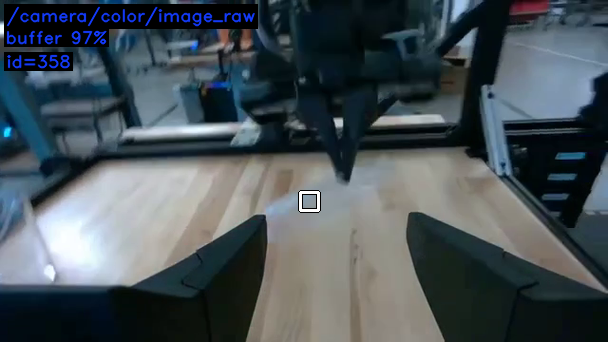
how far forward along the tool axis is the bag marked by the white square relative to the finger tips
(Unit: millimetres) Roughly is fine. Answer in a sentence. The fingertips would draw even with the bag marked by the white square after a forward move of 319 millimetres.
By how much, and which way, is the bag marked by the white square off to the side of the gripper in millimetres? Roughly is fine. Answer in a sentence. Measured left/right from the fingertips, the bag marked by the white square sits 7 millimetres to the left.
